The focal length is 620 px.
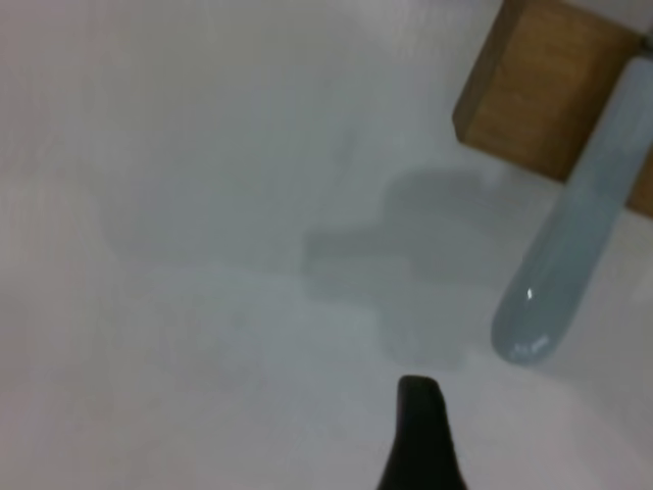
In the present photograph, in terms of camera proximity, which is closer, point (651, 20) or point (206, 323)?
point (651, 20)

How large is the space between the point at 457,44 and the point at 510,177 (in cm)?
3.8

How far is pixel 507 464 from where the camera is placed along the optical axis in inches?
7.86

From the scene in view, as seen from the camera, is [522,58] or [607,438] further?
[607,438]

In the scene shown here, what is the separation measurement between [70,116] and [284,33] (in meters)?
0.066

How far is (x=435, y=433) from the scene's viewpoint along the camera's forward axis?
98 mm

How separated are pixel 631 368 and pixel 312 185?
10.7 cm

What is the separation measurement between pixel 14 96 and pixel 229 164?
0.210 ft

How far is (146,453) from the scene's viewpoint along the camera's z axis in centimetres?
21.9

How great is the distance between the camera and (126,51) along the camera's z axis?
0.170m

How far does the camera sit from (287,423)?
0.206 meters

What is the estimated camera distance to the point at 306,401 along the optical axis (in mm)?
202

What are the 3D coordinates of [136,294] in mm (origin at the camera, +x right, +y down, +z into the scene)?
(-58, 14, 196)

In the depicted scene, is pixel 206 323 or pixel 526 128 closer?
pixel 526 128

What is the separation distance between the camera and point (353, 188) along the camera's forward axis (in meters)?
0.174

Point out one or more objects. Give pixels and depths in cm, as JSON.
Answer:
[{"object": "blue spoon", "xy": [571, 255], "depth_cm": 12.6}]

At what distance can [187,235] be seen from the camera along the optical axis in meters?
0.187

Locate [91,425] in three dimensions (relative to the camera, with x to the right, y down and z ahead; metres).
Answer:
(-0.080, 0.061, 0.218)
